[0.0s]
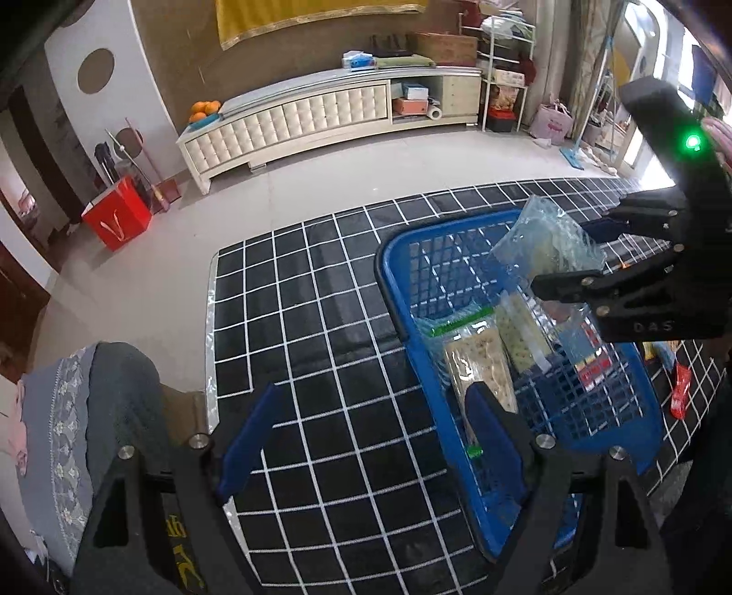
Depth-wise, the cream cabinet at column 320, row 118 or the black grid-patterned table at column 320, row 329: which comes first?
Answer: It looks like the black grid-patterned table is nearer.
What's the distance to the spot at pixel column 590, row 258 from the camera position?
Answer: About 141 mm from the camera.
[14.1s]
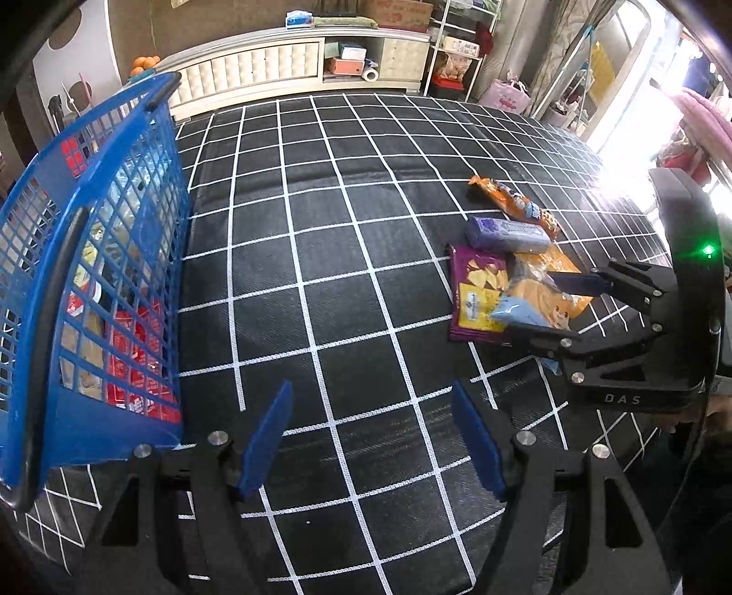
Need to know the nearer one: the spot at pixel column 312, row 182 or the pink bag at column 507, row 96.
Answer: The spot at pixel column 312, row 182 is in front.
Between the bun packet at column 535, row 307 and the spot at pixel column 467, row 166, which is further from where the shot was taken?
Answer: The more distant is the spot at pixel column 467, row 166.
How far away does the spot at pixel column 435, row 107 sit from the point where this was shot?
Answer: Somewhere near 344 mm.
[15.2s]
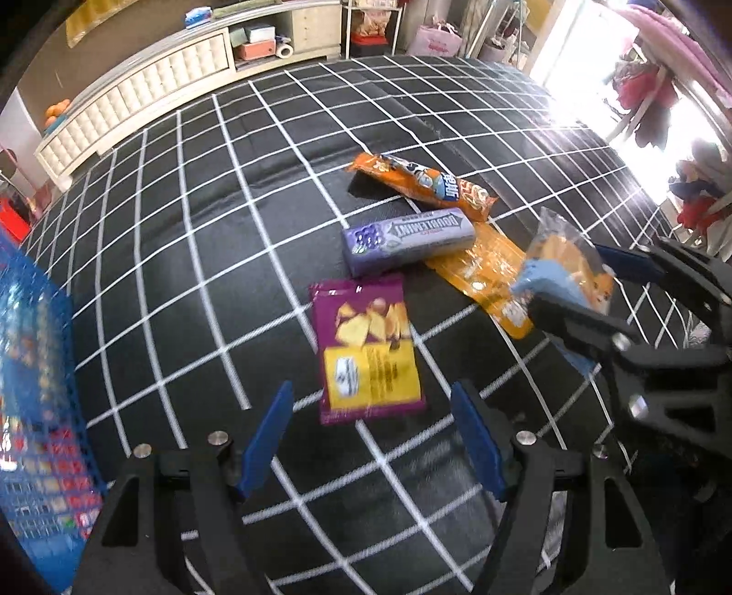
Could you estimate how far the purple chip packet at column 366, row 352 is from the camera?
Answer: 138 mm or so.
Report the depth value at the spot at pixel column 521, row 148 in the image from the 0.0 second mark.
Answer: 1301 mm, roughly.
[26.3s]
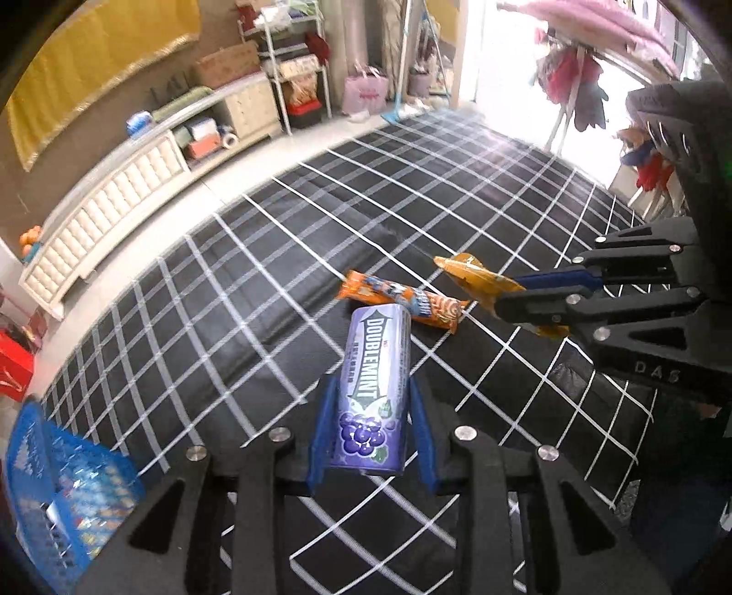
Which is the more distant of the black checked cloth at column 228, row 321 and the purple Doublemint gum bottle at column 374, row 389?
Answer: The black checked cloth is more distant.
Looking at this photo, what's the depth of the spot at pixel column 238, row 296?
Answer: It's 272 mm away.
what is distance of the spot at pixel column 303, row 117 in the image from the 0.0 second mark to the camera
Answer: Around 1143 mm.
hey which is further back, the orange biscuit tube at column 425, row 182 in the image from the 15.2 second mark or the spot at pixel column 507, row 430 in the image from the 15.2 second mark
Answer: It would be the orange biscuit tube at column 425, row 182 in the image from the 15.2 second mark.
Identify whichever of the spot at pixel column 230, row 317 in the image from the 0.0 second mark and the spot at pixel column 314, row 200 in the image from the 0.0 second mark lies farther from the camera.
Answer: The spot at pixel column 314, row 200 in the image from the 0.0 second mark is further away.
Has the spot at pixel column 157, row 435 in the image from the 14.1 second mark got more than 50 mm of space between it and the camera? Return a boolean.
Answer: true
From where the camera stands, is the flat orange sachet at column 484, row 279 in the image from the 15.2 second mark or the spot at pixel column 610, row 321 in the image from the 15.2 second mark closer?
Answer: The spot at pixel column 610, row 321 in the image from the 15.2 second mark is closer to the camera.
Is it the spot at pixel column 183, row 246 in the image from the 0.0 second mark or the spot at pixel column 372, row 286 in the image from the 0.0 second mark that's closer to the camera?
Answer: I'd say the spot at pixel column 372, row 286 in the image from the 0.0 second mark.
